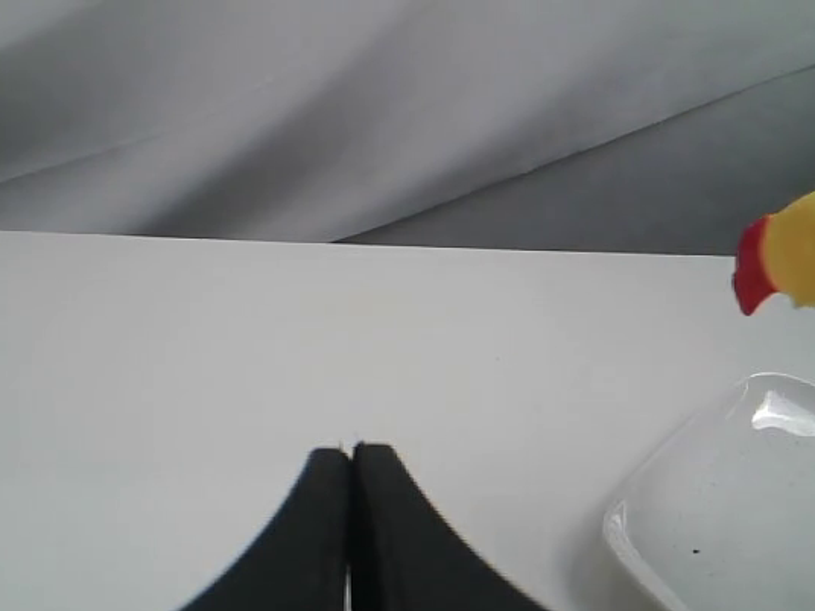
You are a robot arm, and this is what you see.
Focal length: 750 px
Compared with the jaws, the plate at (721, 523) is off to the right.
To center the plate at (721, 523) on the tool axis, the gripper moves 189 mm right and 154 mm down.
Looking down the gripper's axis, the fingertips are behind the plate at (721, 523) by 224 mm.
